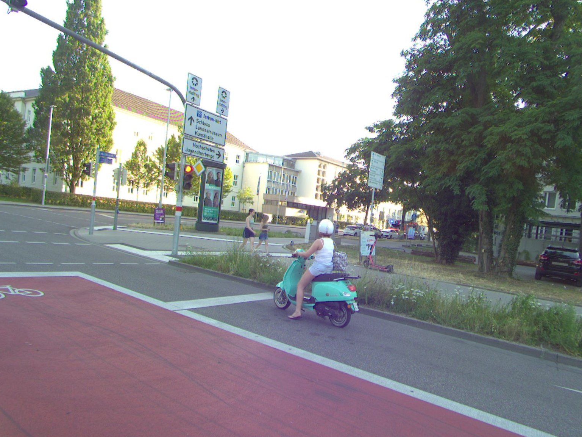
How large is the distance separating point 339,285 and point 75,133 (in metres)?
40.4

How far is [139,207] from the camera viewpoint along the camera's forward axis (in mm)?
42613

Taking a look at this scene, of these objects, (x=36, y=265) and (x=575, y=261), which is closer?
(x=36, y=265)

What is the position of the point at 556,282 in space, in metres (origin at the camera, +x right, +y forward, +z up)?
(12.57, 16.90, -2.89)

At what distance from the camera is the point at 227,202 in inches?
2942

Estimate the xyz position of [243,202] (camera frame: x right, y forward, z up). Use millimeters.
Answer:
(-7712, 62500, 2479)

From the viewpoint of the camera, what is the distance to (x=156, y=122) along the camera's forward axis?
60116 millimetres

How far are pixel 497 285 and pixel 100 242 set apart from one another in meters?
14.0

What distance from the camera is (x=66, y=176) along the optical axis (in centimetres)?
4119

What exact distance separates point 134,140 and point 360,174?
3766 cm

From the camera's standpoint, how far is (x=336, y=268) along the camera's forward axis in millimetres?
6500

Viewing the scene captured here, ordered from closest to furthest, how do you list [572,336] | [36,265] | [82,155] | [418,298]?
[572,336]
[418,298]
[36,265]
[82,155]

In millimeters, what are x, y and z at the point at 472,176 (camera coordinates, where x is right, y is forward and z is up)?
(7840, 15734, 1737)

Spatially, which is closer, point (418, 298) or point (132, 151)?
point (418, 298)

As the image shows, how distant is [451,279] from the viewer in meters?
11.9

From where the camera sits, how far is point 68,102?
38.1 metres

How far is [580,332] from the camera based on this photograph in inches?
218

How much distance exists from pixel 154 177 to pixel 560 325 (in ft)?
162

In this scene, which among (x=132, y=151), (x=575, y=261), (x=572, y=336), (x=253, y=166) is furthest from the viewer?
(x=253, y=166)

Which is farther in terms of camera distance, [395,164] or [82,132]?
[82,132]

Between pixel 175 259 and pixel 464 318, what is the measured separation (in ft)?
29.0

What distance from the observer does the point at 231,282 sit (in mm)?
9366

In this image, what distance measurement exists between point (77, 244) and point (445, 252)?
672 inches
